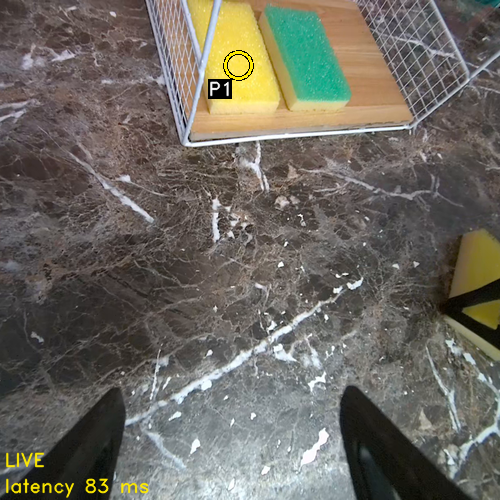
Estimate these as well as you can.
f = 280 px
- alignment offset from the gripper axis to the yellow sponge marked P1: 12 millimeters right, 108 millimeters up
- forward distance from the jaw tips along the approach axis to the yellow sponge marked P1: 250 millimeters
